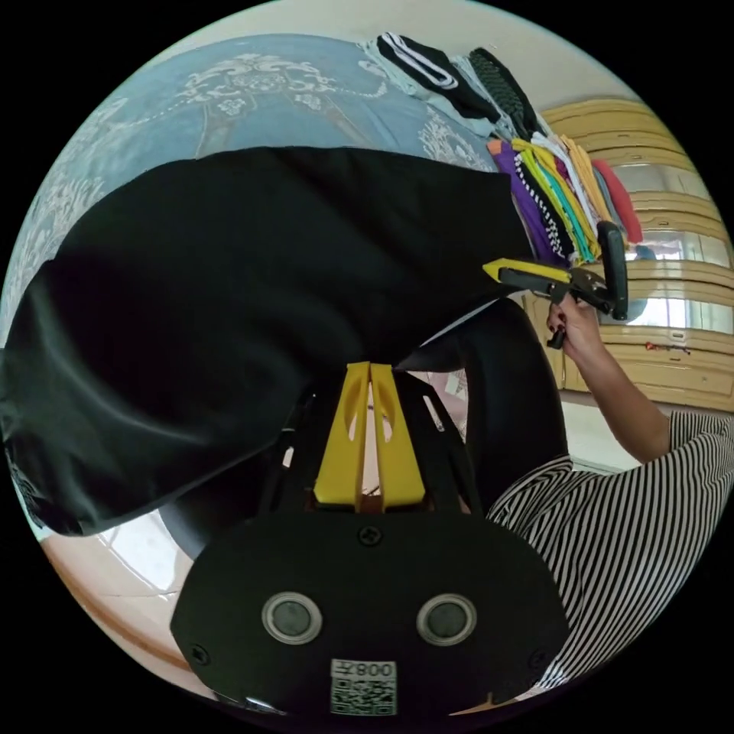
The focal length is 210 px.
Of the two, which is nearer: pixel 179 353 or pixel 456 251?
pixel 179 353

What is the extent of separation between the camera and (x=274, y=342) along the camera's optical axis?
0.715 feet

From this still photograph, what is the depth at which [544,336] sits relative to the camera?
1.65m

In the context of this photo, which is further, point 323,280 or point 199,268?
point 323,280

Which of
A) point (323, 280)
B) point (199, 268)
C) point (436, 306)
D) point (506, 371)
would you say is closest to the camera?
point (199, 268)

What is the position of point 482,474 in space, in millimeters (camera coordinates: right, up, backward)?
(261, -231, -431)

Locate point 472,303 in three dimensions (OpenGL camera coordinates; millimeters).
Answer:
(196, 138, -378)

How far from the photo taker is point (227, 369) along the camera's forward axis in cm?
19.8

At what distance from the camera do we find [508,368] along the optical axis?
452mm

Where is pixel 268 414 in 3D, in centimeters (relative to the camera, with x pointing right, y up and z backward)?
(-11.4, -4.3, -22.3)

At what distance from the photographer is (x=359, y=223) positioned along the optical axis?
25.0 centimetres

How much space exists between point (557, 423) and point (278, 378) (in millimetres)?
584

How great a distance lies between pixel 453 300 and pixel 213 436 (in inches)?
15.94

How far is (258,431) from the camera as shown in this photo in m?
0.22

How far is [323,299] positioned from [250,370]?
0.384 feet

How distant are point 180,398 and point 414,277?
0.34m

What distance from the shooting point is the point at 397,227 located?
0.28 m

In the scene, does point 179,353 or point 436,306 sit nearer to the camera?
point 179,353

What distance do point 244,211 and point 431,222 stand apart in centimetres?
28.8

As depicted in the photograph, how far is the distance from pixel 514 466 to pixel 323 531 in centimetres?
49.7

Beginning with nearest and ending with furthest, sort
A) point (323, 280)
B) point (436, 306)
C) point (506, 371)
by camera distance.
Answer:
point (323, 280), point (436, 306), point (506, 371)

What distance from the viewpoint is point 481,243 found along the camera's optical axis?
398mm

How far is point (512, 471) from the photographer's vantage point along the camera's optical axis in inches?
15.07
